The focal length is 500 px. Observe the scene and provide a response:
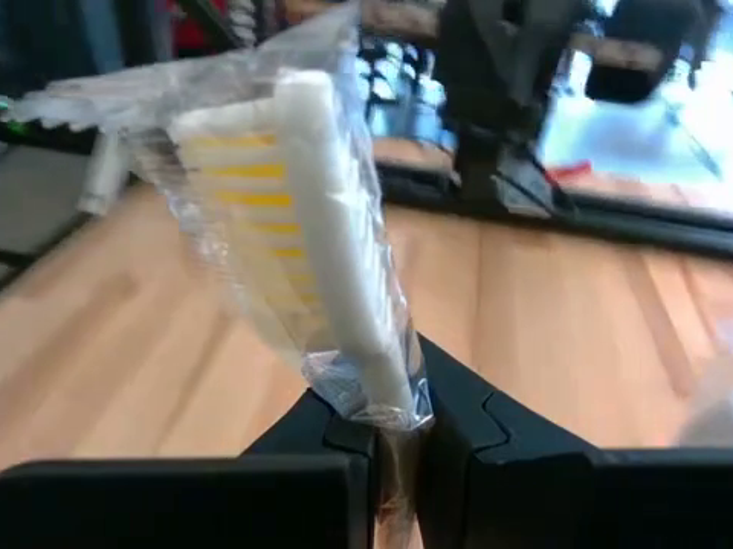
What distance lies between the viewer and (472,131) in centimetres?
50.0

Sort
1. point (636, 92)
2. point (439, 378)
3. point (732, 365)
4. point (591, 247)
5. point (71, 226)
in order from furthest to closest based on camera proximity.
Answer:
point (591, 247)
point (71, 226)
point (732, 365)
point (636, 92)
point (439, 378)

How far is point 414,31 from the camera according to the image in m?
0.294

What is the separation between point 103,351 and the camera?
1.125 ft

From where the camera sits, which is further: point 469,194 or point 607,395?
point 469,194

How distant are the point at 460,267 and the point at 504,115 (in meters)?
0.159

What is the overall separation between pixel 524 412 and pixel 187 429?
278mm

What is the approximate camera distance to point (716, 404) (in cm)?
35.5

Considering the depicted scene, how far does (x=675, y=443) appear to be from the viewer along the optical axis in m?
0.327

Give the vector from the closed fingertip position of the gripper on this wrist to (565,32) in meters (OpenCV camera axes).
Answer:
(0.101, -0.148, 0.159)

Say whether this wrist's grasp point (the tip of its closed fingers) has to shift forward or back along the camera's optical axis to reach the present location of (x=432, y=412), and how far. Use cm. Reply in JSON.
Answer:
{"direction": "back", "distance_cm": 3.6}

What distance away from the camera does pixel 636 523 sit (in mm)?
37

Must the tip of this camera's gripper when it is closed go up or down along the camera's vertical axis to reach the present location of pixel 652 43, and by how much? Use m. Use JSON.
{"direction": "up", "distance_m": 0.144}

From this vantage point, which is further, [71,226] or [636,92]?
[71,226]

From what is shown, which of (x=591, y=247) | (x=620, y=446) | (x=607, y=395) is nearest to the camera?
(x=620, y=446)

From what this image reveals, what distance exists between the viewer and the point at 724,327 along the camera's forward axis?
0.423m

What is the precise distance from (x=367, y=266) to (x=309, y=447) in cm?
2.4

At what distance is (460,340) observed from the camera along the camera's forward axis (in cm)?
38.4

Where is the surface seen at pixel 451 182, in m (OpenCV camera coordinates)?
(0.090, -0.099, 0.534)

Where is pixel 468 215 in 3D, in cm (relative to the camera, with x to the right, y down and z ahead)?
(10.6, -6.2, 52.7)

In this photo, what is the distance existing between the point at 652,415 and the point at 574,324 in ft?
0.298

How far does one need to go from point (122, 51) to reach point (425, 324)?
407 mm

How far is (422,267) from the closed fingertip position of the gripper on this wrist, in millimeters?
347

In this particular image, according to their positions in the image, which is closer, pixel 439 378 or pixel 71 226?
pixel 439 378

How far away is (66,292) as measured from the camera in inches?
15.22

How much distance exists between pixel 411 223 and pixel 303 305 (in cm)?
44.9

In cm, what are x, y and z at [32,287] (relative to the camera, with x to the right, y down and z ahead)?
(-26.9, 1.0, 38.6)
